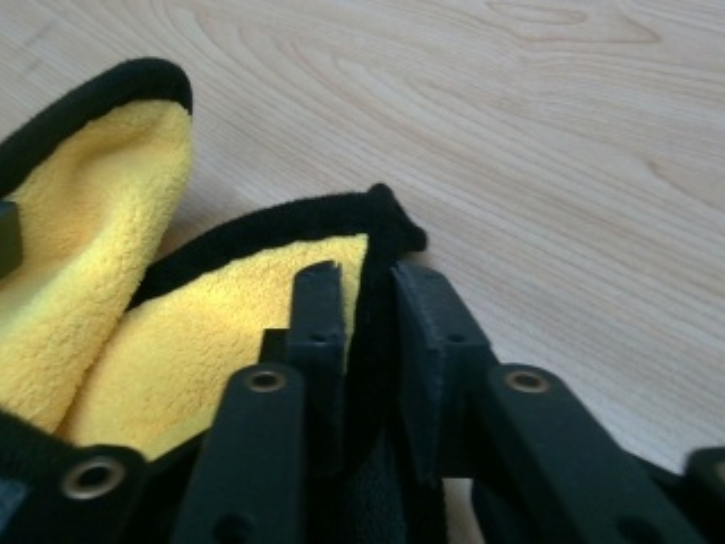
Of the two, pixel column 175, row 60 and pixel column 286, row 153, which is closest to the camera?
pixel column 286, row 153
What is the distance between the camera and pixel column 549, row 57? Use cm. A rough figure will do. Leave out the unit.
18
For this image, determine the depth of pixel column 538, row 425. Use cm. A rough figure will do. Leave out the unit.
6
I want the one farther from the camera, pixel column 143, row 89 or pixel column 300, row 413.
pixel column 143, row 89
